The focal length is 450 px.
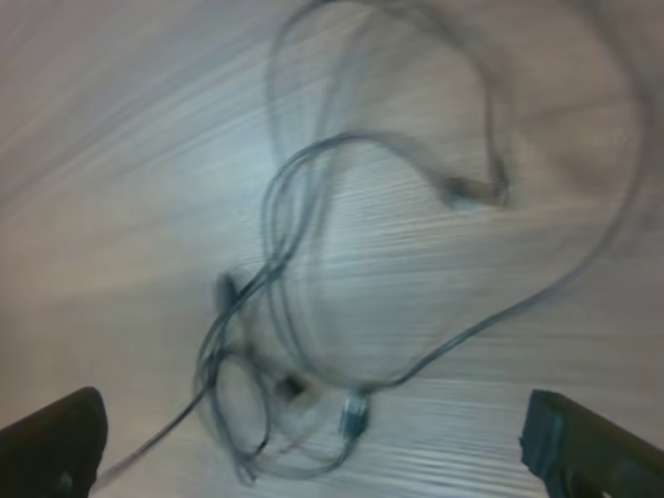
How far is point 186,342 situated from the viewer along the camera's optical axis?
0.389 m

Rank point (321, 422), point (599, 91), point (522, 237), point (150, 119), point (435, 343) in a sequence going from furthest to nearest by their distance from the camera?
1. point (150, 119)
2. point (321, 422)
3. point (435, 343)
4. point (522, 237)
5. point (599, 91)

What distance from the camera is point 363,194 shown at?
279 millimetres

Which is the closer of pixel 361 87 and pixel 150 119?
pixel 361 87

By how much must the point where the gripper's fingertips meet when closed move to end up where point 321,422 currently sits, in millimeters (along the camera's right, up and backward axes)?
(-5, -89, -225)

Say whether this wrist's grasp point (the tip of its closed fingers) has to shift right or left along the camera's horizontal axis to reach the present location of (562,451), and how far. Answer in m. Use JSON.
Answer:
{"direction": "right", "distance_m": 0.045}

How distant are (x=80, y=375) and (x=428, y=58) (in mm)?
488

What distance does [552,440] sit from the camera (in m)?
0.086

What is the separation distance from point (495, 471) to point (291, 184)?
216mm

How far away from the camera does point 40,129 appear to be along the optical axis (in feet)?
1.571

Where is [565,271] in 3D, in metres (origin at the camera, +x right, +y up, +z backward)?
(0.116, -0.011, -0.225)

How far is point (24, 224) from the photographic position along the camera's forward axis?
0.528 meters

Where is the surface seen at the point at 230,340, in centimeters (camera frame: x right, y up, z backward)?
(-8.2, -7.4, -36.0)

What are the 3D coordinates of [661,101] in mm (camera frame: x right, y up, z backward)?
(144, 64, -196)

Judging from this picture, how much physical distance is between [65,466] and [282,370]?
0.852ft

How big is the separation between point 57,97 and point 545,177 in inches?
18.46

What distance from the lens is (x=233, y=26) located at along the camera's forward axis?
318mm

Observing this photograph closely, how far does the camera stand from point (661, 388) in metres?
0.209

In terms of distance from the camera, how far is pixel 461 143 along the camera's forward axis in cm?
24.4

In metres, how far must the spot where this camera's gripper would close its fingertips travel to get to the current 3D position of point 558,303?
0.177

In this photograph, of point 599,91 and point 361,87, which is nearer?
point 599,91

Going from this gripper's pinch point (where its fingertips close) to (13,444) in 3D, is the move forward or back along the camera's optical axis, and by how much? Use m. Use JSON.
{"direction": "back", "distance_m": 0.029}

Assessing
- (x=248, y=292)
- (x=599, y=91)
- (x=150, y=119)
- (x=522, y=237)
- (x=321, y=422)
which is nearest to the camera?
(x=599, y=91)

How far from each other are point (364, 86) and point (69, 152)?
0.344 m

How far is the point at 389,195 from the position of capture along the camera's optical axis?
10.64 inches

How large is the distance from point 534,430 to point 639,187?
0.161 meters

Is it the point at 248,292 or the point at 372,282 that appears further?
the point at 248,292
